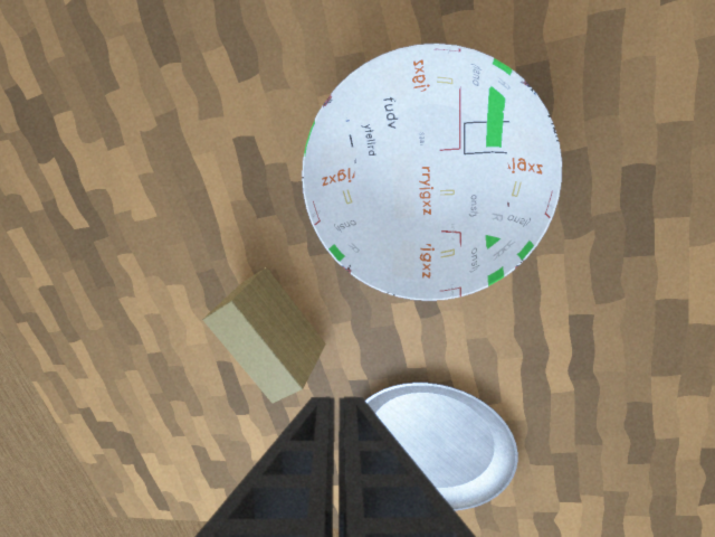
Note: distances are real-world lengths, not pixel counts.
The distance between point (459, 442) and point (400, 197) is 32 cm.
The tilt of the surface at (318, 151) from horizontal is 70 degrees.
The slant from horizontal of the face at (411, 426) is 0 degrees.
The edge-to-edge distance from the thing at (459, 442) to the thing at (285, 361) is 8 cm.
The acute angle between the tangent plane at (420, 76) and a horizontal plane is 52 degrees.
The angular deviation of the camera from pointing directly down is 27 degrees.
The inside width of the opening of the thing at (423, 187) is 21 cm.
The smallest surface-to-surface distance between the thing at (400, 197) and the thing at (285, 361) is 11 cm.
